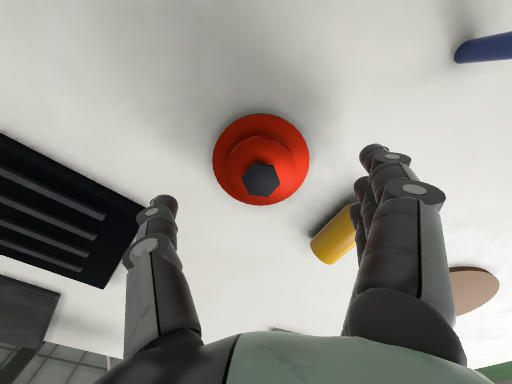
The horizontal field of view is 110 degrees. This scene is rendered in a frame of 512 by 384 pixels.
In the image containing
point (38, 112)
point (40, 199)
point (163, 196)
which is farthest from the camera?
point (40, 199)

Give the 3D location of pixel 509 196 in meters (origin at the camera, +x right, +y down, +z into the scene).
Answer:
(0.310, 0.006, 0.220)

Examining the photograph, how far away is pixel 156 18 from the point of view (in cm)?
14.0

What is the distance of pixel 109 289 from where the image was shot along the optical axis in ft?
1.104

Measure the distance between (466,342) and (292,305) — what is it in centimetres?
46.8

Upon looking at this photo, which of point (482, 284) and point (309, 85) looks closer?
point (309, 85)

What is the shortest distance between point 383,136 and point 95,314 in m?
0.608

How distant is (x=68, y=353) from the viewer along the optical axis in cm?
183.9

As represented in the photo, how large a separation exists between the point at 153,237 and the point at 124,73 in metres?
0.157

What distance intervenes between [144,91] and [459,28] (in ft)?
0.872

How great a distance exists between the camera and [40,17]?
14.0cm

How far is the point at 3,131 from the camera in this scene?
0.612 feet

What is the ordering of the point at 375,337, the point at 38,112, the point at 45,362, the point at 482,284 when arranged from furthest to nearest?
the point at 45,362 > the point at 482,284 > the point at 38,112 > the point at 375,337

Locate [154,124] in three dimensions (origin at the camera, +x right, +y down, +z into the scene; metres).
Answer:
(-0.102, -0.068, 0.181)

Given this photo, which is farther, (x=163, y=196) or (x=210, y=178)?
(x=210, y=178)

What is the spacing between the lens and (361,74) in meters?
0.157

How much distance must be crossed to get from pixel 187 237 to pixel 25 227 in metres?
0.196

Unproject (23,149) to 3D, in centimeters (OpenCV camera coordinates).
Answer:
(-24.4, -4.5, 18.9)

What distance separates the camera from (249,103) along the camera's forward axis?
17.0 cm

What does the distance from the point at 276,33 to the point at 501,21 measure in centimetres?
17.3

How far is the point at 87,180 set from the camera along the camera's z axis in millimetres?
210

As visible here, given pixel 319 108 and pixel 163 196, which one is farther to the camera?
pixel 319 108

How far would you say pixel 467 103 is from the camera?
0.552 ft
